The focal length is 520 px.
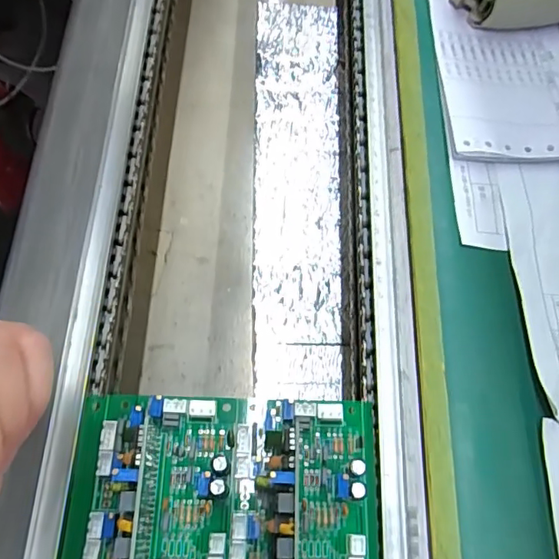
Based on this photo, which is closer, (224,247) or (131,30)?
(131,30)

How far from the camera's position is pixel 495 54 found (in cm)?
33.4

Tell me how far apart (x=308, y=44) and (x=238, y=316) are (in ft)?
0.86

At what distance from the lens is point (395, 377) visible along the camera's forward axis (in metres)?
0.25

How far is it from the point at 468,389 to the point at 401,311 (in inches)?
1.93

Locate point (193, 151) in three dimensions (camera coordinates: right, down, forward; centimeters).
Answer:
(-7.0, -10.4, 43.7)

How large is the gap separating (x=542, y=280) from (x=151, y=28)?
28.4cm

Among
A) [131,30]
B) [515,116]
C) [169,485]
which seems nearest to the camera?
[169,485]

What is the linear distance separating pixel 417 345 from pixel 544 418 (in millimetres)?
66

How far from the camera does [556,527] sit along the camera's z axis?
219mm

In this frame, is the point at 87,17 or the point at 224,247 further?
the point at 224,247

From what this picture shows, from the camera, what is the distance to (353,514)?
8.93 inches

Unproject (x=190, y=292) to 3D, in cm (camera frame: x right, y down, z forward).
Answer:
(-6.5, 1.0, 38.0)

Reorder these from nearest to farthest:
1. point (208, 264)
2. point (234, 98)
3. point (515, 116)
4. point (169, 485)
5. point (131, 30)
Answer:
1. point (169, 485)
2. point (515, 116)
3. point (131, 30)
4. point (208, 264)
5. point (234, 98)

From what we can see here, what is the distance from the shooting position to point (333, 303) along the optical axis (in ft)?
1.22

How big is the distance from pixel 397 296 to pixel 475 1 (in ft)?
0.71

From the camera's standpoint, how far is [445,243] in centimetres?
27.5

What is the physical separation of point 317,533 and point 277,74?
1.235ft

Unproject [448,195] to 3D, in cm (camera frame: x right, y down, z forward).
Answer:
(9.4, -4.6, 29.0)

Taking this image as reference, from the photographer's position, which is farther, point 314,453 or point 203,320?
point 203,320

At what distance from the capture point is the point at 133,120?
314mm

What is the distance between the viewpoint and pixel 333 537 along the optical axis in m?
0.22

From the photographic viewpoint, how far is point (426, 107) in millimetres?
305
